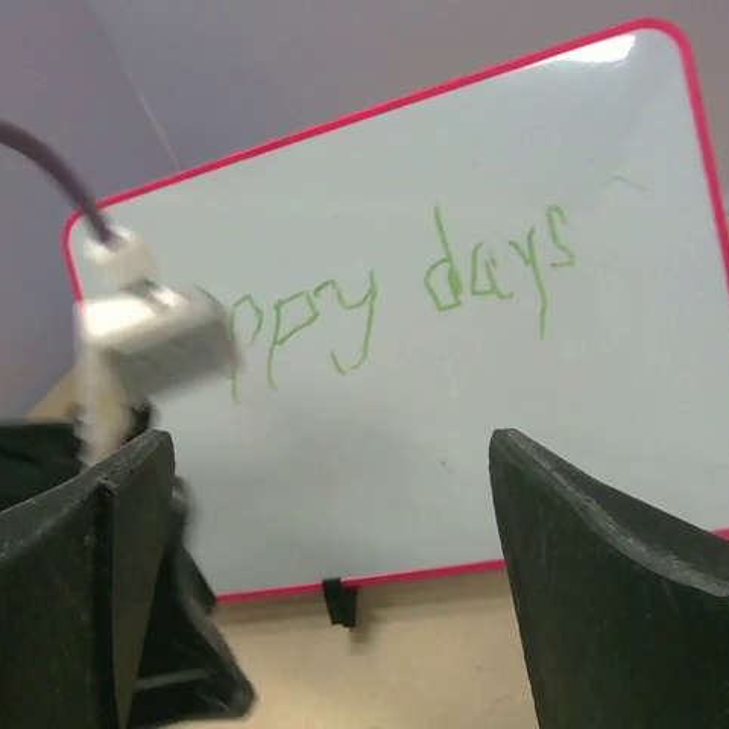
* **the whiteboard near (462,257) forward offset from fingertips along the tool axis:** 22.7 centimeters
* **the whiteboard near (462,257) side relative to gripper (left/right):** Right
